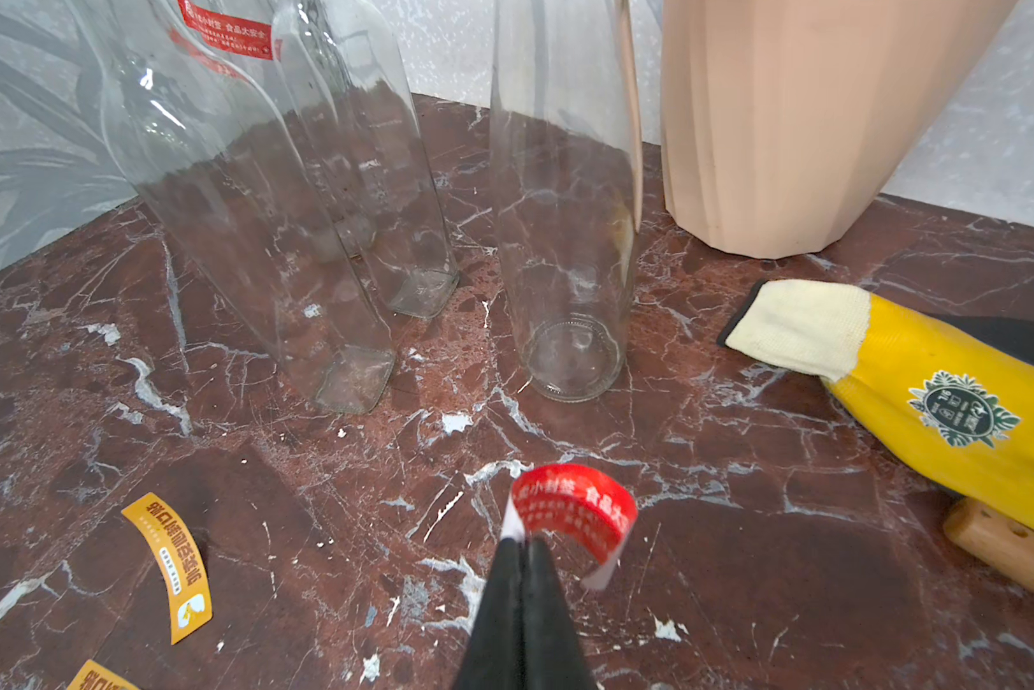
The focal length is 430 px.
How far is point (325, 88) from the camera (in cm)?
22.8
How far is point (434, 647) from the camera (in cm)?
21.1
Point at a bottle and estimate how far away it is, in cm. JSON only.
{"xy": [195, 133], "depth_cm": 17.1}
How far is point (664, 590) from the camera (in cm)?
21.5
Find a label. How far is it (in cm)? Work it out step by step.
Position in the image: (165, 532)
Opposite edges: (146, 495), (197, 627)
Span in pixels = √((197 - 146)² + (627 - 495)²) = 142 px
Real span ≈ 7.4 cm
Distance = focal length · real span / span in pixels = 430 · 7.4 / 142 = 22.4 cm
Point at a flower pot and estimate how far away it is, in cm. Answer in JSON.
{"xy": [811, 74], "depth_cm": 23.5}
